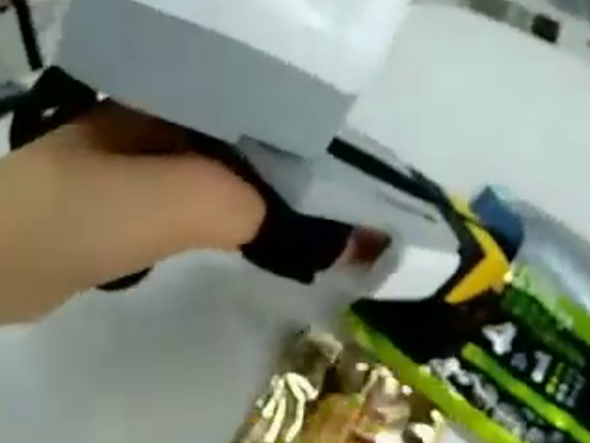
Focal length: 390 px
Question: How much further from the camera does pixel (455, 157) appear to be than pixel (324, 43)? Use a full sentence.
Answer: Seen from the camera, pixel (455, 157) lies further off than pixel (324, 43) by about 0.190 meters.

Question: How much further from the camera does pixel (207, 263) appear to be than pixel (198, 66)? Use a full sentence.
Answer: Seen from the camera, pixel (207, 263) lies further off than pixel (198, 66) by about 0.111 meters.

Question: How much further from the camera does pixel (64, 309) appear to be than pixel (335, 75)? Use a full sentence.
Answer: Seen from the camera, pixel (64, 309) lies further off than pixel (335, 75) by about 0.083 meters.

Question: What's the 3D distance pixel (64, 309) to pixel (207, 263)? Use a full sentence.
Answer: Going straight from pixel (64, 309) to pixel (207, 263) covers 0.071 meters.

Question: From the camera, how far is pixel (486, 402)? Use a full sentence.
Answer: In this image, the depth of pixel (486, 402) is roughly 0.123 meters.

